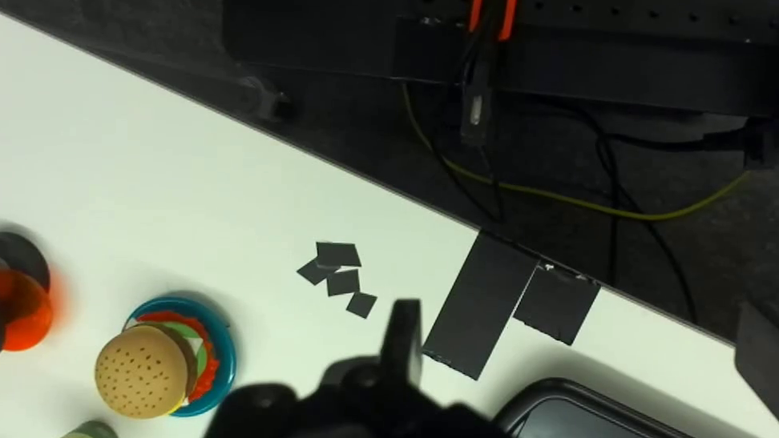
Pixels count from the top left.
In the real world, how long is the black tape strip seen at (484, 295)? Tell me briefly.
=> I'd guess 10.6 cm.
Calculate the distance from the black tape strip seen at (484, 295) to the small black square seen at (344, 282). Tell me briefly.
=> Approximately 11.0 cm.
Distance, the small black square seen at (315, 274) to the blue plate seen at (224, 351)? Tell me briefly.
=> Close to 9.5 cm.
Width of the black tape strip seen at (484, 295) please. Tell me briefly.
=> I'd say 4.9 cm.
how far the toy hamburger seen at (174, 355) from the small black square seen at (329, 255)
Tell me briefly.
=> Somewhere around 13.1 cm.
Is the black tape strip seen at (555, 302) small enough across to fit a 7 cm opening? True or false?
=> True
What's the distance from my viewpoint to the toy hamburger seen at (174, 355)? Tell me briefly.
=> I'd say 42.2 cm.
